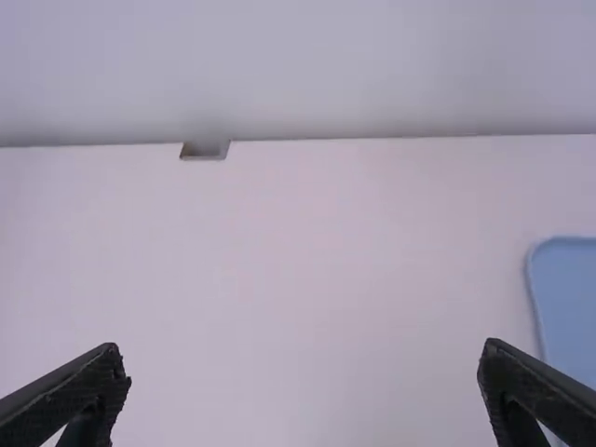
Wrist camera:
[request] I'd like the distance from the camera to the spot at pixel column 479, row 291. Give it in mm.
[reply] 341 millimeters.
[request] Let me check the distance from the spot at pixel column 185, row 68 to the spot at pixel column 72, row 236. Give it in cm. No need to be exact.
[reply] 24 centimeters.
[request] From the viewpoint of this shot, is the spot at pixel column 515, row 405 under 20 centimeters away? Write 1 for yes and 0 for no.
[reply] 1
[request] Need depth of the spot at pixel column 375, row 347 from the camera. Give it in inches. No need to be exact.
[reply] 13 inches.
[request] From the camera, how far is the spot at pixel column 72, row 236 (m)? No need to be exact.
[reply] 0.44 meters.
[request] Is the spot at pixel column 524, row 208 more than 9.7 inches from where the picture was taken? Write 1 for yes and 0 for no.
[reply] 1
